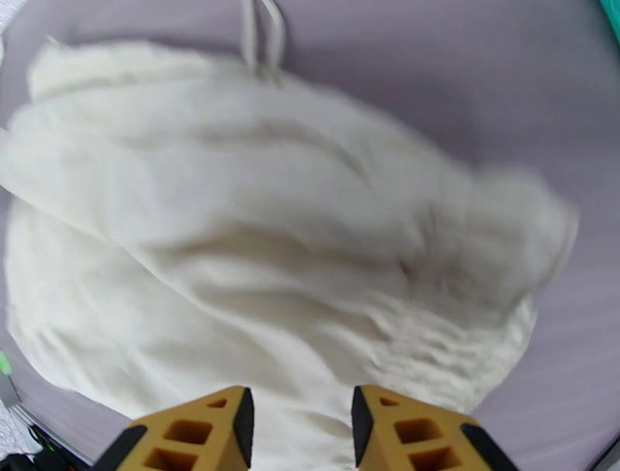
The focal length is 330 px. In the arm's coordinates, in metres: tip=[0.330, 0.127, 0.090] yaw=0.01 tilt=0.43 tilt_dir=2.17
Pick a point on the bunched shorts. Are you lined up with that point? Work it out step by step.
Bunched shorts: pixel (271, 232)
Spot straight below the gripper: (348, 322)
Gap right in the picture ≈ -0.039 m
Gap up in the picture ≈ 0.043 m
Picture right, in the arm's axes = (cos(yaw), sin(yaw)) = (cos(0.01), sin(0.01)) = (1.000, 0.010)
Picture up, in the arm's axes = (-sin(yaw), cos(yaw)) = (-0.010, 1.000)
Move = gap right × picture right + gap up × picture up = -0.039 × (1.000, 0.010) + 0.043 × (-0.010, 1.000) = (-0.039, 0.043) m
Target = tip + move = (0.330, 0.127) + (-0.039, 0.043) = (0.291, 0.170) m
Length of the move = √((-0.039)² + 0.043²) = 0.058 m
Lined up (within 0.02 m)? 0.058 ≥ 0.02, so no
